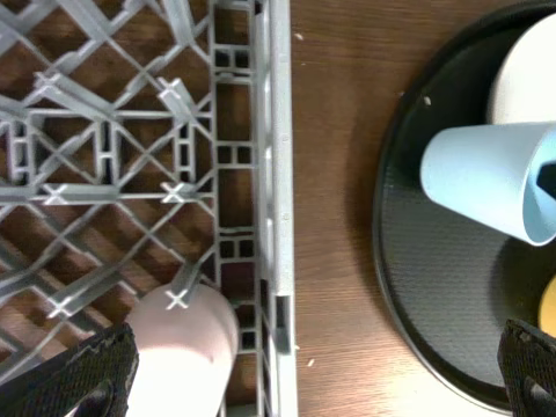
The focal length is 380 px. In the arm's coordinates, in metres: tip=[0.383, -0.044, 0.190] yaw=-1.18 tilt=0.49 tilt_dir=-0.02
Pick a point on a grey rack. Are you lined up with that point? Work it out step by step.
Grey rack: pixel (22, 181)
Where the gripper would land: (278, 273)
Offset right in the picture: about -0.158 m
Offset up in the picture: about 0.048 m
Picture right, in the arm's axes = (cos(yaw), sin(yaw)) = (cos(-1.18), sin(-1.18)) = (0.381, -0.925)
Picture up, in the arm's axes = (-sin(yaw), cos(yaw)) = (0.925, 0.381)
Move = offset right * picture right + offset up * picture up = -0.158 * (0.381, -0.925) + 0.048 * (0.925, 0.381) = (-0.016, 0.164) m
Goal = tip + move = (0.383, -0.044) + (-0.016, 0.164) = (0.367, 0.120) m
Length of the move = sqrt((-0.016)^2 + 0.164^2) = 0.165 m
Lined up (within 0.02 m)? 0.165 >= 0.02, so no
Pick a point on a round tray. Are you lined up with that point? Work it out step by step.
Round tray: pixel (465, 277)
Where the gripper would land: (278, 273)
Offset right in the picture: about 0.171 m
Offset up in the picture: about -0.027 m
Picture right, in the arm's axes = (cos(yaw), sin(yaw)) = (cos(-1.18), sin(-1.18)) = (0.381, -0.925)
Picture up, in the arm's axes = (-sin(yaw), cos(yaw)) = (0.925, 0.381)
Move = offset right * picture right + offset up * picture up = 0.171 * (0.381, -0.925) + (-0.027) * (0.925, 0.381) = (0.040, -0.168) m
Goal = tip + move = (0.383, -0.044) + (0.040, -0.168) = (0.423, -0.212) m
Length of the move = sqrt(0.040^2 + (-0.168)^2) = 0.173 m
Lined up (within 0.02 m)? 0.173 >= 0.02, so no
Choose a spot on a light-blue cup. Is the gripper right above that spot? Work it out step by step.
Light-blue cup: pixel (485, 160)
Where the gripper would land: (278, 273)
Offset right in the picture: about 0.126 m
Offset up in the picture: about 0.063 m
Picture right, in the arm's axes = (cos(yaw), sin(yaw)) = (cos(-1.18), sin(-1.18)) = (0.381, -0.925)
Picture up, in the arm's axes = (-sin(yaw), cos(yaw)) = (0.925, 0.381)
Move = offset right * picture right + offset up * picture up = 0.126 * (0.381, -0.925) + 0.063 * (0.925, 0.381) = (0.106, -0.093) m
Goal = tip + move = (0.383, -0.044) + (0.106, -0.093) = (0.489, -0.137) m
Length of the move = sqrt(0.106^2 + (-0.093)^2) = 0.141 m
Lined up (within 0.02 m)? 0.141 >= 0.02, so no
